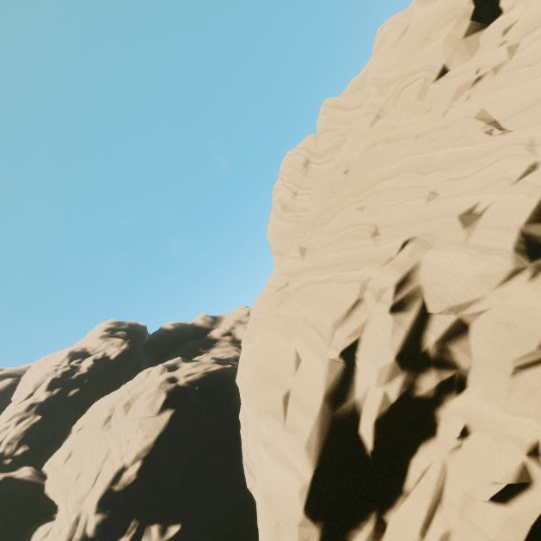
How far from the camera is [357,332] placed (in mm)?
8761

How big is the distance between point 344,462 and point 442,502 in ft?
9.05

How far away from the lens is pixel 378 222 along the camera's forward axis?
11.0 m

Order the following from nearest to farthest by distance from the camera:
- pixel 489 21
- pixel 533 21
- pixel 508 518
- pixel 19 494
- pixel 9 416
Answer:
pixel 508 518
pixel 533 21
pixel 489 21
pixel 19 494
pixel 9 416

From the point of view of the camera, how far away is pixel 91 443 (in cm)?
4428

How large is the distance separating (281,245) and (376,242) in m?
12.8

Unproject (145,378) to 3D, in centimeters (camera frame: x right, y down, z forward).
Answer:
(-2350, 2042, 5172)

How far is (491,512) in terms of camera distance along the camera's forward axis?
7.31 metres

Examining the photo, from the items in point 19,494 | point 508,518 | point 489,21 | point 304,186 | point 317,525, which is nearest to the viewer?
point 508,518

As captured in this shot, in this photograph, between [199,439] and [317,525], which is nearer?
[317,525]

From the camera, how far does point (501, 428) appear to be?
23.5 ft

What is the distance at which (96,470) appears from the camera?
39112mm

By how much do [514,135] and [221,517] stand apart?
50.3 metres

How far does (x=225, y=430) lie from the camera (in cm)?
4682

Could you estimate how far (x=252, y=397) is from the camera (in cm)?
1149

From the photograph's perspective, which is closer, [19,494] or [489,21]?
[489,21]

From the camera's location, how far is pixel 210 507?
126ft

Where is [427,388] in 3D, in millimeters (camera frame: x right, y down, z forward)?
(4686, 3503, 8192)

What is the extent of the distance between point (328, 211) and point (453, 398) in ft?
37.1

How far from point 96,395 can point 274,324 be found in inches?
2532

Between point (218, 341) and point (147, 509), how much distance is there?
1714 inches

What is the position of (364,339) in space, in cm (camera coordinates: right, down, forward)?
(295, 216, 866)
